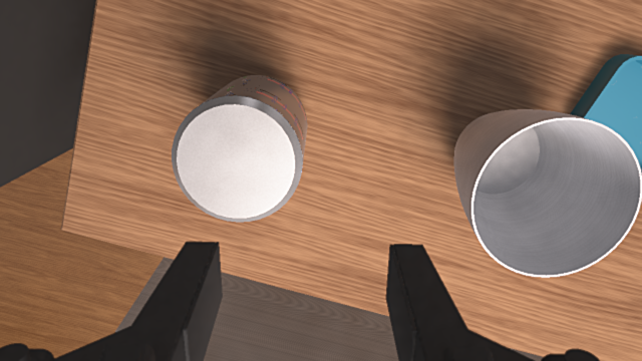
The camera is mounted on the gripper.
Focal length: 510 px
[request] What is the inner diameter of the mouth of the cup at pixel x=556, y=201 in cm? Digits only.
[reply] 9
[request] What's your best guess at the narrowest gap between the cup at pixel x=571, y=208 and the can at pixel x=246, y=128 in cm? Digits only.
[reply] 10
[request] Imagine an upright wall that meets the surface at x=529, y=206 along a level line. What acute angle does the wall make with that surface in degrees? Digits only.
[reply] 12
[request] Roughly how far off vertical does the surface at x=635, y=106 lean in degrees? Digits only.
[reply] 90
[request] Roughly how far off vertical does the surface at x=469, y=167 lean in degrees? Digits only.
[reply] 4
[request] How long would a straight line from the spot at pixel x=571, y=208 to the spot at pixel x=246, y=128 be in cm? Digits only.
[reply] 23
